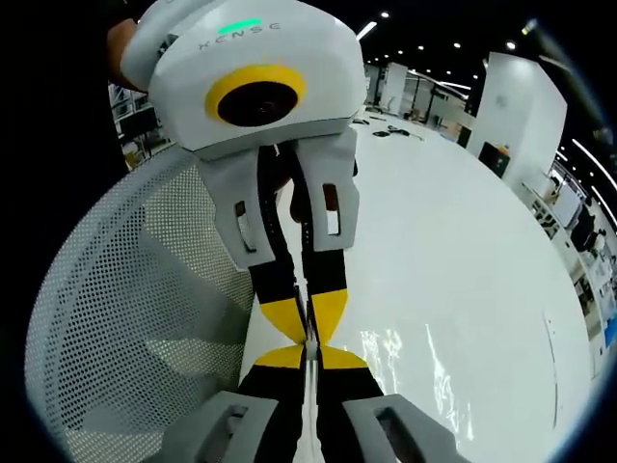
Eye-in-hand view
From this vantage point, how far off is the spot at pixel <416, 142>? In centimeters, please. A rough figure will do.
Approximately 78 cm.
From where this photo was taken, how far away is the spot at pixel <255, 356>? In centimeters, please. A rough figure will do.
Approximately 17 cm.
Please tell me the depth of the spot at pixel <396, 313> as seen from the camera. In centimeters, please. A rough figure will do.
Approximately 21 cm.
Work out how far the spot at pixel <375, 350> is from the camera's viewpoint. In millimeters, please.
Approximately 183 mm.
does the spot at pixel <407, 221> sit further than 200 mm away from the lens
Yes.
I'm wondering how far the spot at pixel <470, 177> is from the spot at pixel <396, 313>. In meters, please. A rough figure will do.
Approximately 0.77 m.
